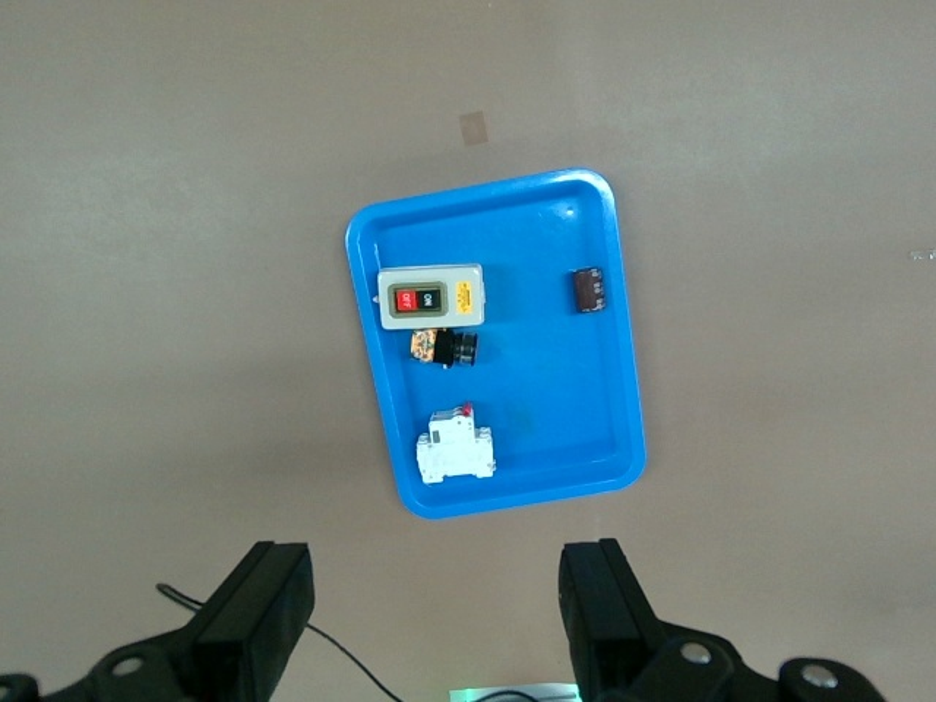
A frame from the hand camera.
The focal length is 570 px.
Q1. Planning a pinch grasp on the blue tray: how wide is it?
A1. roughly 26.1 cm

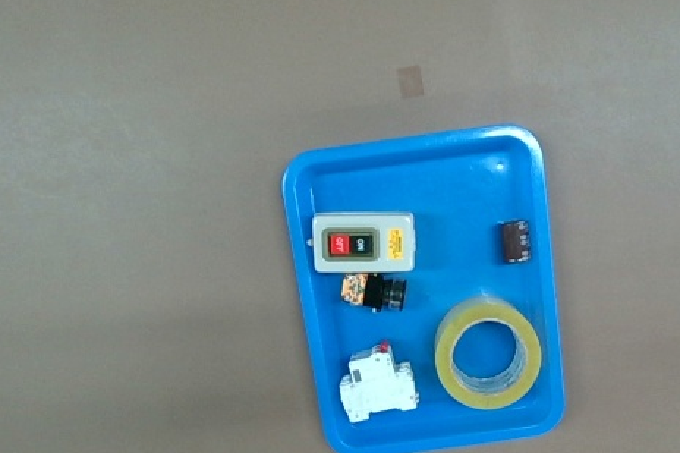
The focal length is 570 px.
Q2. Planning a pinch grasp on the tape @ (493,392): how wide is it?
A2. roughly 10.9 cm

